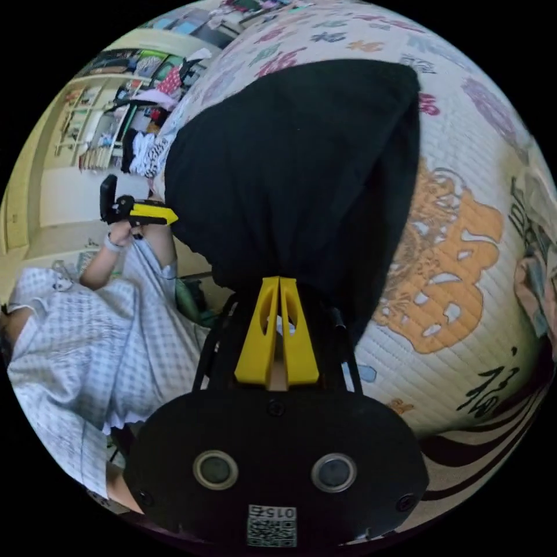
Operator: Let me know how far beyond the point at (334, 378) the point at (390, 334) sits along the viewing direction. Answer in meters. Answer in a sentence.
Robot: From the camera, the point at (390, 334) is more distant than the point at (334, 378) by 0.068 metres.
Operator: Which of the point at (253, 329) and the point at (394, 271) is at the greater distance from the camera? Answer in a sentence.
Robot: Of the pair the point at (253, 329) and the point at (394, 271), the one farther out is the point at (394, 271).
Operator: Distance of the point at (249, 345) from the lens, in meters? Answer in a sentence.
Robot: The point at (249, 345) sits 0.071 metres from the camera.
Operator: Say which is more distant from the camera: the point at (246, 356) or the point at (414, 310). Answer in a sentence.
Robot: Of the pair the point at (246, 356) and the point at (414, 310), the one farther out is the point at (414, 310).
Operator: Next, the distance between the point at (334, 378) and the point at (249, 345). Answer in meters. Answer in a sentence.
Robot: As the crow flies, the point at (334, 378) to the point at (249, 345) is 0.040 metres.
